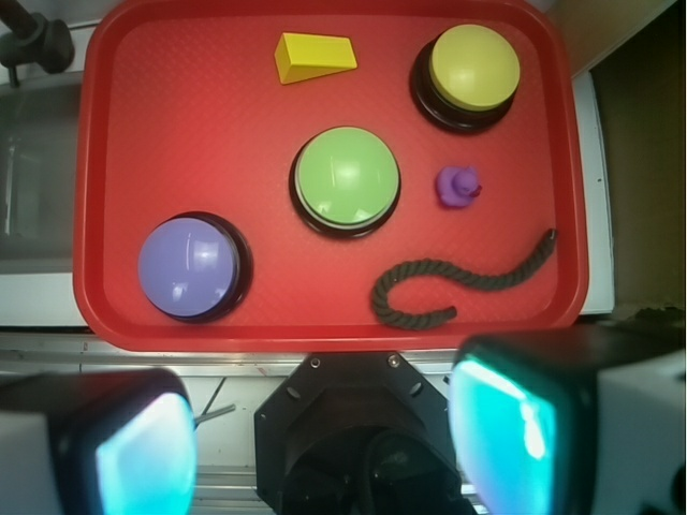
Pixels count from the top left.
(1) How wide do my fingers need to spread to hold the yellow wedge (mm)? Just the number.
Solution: 34
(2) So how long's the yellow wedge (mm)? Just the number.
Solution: 64
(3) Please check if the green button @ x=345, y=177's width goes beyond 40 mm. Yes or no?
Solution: Yes
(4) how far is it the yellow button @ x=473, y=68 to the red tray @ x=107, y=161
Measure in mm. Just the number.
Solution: 302
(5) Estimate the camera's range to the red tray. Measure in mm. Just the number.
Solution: 282
